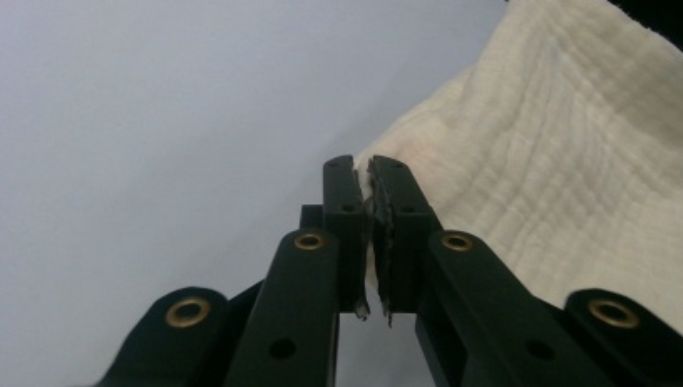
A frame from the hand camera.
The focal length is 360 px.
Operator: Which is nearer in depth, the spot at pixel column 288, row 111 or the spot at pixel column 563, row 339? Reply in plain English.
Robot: The spot at pixel column 563, row 339, by the look of it.
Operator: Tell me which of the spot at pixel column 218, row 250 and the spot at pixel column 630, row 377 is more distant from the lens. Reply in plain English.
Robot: The spot at pixel column 218, row 250 sits farther back.
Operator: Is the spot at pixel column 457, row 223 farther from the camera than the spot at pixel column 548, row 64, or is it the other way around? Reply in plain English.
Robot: The farther one is the spot at pixel column 548, row 64.
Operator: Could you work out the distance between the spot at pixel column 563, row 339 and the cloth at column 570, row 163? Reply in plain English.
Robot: Roughly 6.2 inches in a straight line.
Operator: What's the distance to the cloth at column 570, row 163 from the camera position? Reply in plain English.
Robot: The cloth at column 570, row 163 sits about 7.1 inches away.
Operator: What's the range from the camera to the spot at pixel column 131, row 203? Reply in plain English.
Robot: Somewhere near 6.6 inches.
